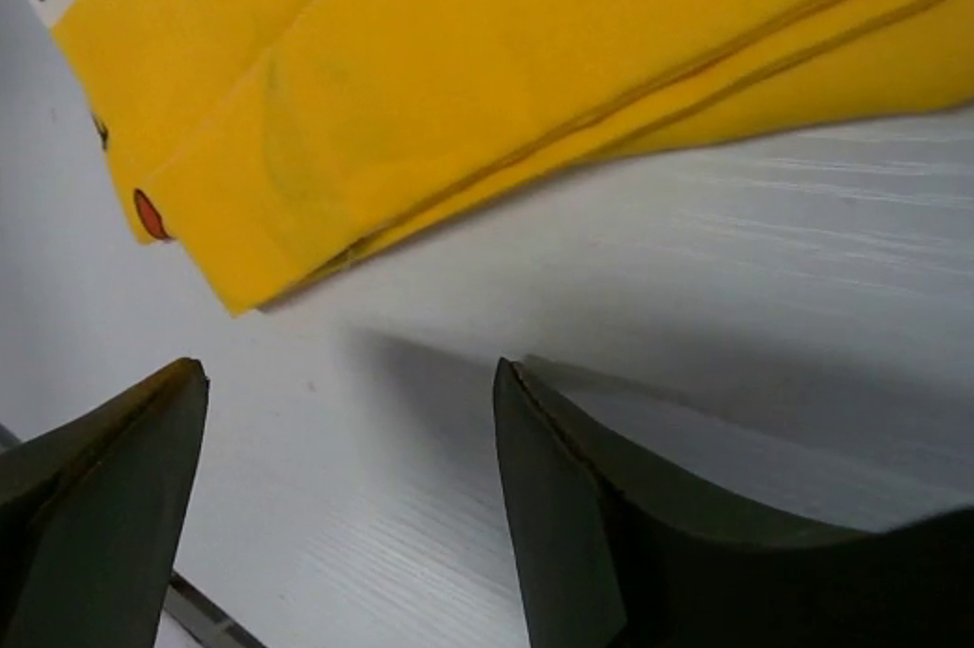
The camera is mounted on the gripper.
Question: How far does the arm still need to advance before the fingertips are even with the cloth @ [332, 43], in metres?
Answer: 0.044 m

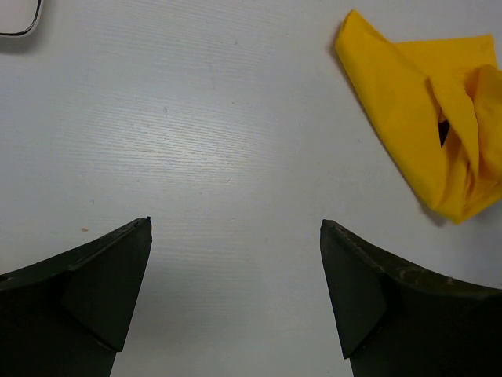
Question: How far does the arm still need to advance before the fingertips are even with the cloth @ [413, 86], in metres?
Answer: 0.322 m

